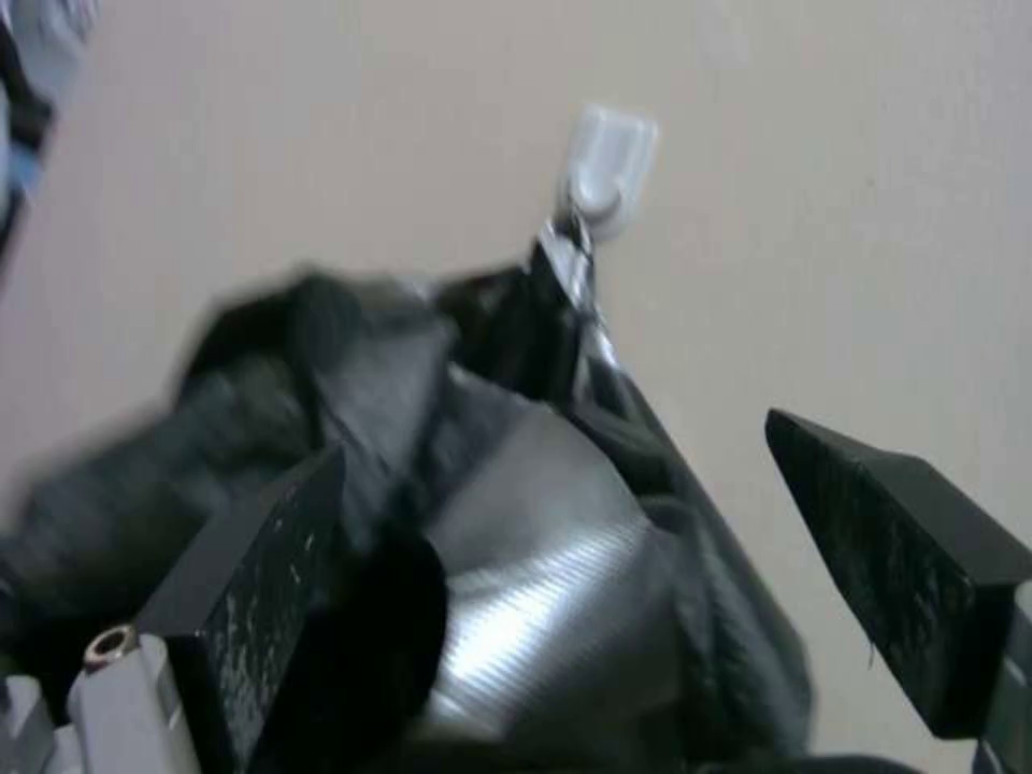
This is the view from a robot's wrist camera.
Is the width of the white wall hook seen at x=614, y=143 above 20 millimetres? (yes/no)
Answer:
Yes.
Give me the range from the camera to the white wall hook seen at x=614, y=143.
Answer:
Approx. 268 millimetres.
